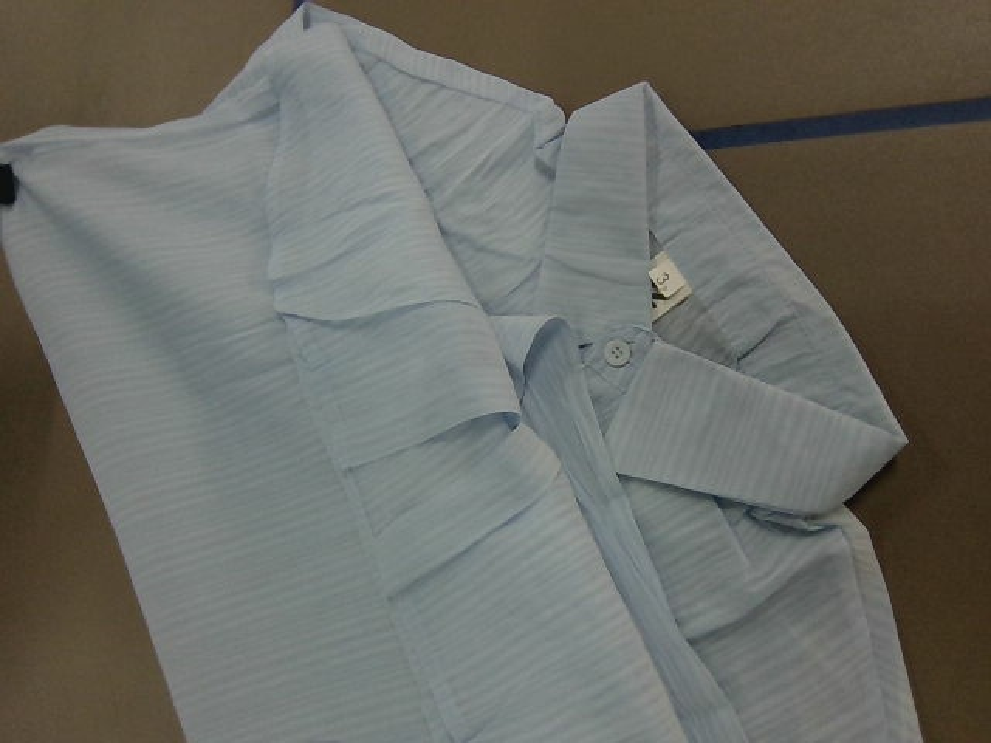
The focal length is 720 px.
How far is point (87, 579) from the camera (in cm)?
43.1
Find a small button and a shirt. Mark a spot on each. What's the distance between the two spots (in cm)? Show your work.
Small button: at (617, 349), depth: about 31.8 cm
Shirt: at (431, 494), depth: about 31.4 cm
Gap across the image: about 10.4 cm
Depth gap = 31.8 - 31.4 = 0.4 cm
Straight-line distance = sqrt(gap across the image^2 + depth gap^2) = sqrt(10.4^2 + 0.4^2) = 10.4 cm
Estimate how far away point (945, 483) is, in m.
0.274
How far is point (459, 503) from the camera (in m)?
0.306
